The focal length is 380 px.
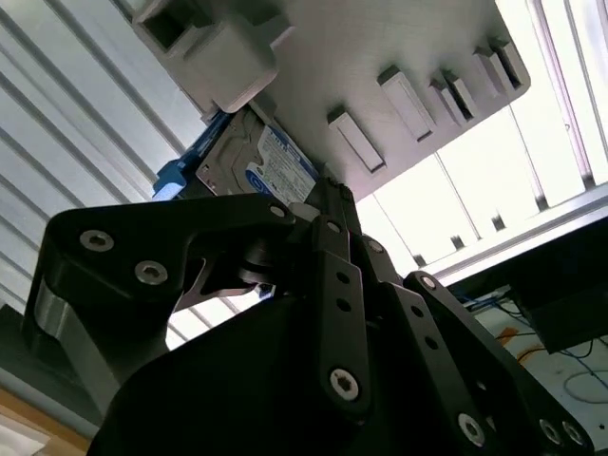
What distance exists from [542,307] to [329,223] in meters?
1.067

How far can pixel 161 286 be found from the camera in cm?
7.3

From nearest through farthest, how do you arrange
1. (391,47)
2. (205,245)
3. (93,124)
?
1. (205,245)
2. (391,47)
3. (93,124)

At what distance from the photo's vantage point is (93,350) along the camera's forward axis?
6.9 cm

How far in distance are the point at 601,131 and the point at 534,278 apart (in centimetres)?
84.4

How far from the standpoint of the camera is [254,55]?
143 mm

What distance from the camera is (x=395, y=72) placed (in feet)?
0.871

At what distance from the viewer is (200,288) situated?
0.102 meters

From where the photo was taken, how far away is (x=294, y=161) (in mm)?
271

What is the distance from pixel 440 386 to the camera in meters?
0.072

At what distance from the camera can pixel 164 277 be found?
0.075 metres

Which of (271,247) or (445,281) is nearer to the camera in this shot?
(271,247)

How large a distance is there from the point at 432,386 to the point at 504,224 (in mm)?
319

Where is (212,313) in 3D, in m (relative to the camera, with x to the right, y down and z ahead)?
(-0.101, 0.098, 0.418)

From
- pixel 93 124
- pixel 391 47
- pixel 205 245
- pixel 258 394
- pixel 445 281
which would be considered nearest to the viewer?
pixel 258 394

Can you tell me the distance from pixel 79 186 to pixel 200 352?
1.097ft

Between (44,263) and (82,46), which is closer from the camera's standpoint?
(44,263)

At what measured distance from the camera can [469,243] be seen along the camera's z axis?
0.357 m

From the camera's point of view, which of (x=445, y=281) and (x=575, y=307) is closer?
(x=445, y=281)

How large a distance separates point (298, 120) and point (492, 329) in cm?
131.7

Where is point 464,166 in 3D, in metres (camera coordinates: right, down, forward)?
(0.136, -0.050, 0.316)

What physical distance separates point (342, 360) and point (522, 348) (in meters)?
1.588

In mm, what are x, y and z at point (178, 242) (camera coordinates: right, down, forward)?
(-28, 4, 85)
